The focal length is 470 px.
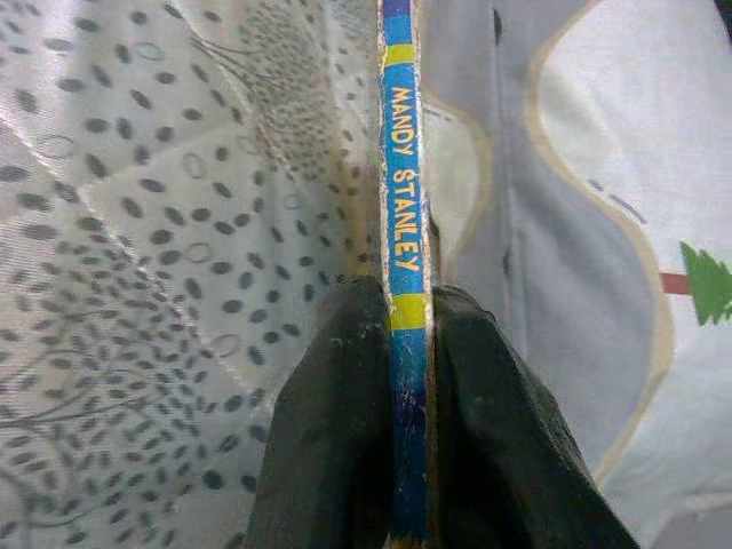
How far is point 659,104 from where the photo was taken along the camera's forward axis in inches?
9.47

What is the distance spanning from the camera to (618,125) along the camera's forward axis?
9.39 inches

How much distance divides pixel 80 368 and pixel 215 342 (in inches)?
1.70

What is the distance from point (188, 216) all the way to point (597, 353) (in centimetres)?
19.4

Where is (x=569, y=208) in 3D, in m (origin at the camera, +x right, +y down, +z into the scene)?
(0.104, -0.035, 0.243)

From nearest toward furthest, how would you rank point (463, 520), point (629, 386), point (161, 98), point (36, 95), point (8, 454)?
1. point (463, 520)
2. point (8, 454)
3. point (36, 95)
4. point (161, 98)
5. point (629, 386)

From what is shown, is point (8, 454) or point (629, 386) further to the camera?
point (629, 386)

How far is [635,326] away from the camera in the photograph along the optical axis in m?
0.219

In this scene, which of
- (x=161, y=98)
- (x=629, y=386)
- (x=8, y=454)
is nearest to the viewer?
(x=8, y=454)

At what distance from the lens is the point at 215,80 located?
0.205 metres

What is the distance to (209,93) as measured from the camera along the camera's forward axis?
0.200 metres

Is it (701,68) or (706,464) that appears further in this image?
(701,68)

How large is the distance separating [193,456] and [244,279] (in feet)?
0.218

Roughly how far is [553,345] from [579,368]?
0.053 ft

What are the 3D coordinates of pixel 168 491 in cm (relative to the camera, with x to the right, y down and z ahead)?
(-6.3, 6.7, 14.3)

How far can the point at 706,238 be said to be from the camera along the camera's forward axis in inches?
8.82

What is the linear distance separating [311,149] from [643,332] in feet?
0.605

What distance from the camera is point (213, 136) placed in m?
0.194

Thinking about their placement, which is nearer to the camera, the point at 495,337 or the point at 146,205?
the point at 495,337

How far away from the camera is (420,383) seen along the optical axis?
74 mm

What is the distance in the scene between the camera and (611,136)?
0.782ft

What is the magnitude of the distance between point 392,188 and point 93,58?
14.3 cm

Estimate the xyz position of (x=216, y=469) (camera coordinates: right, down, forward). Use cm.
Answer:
(-5.2, 6.5, 15.6)
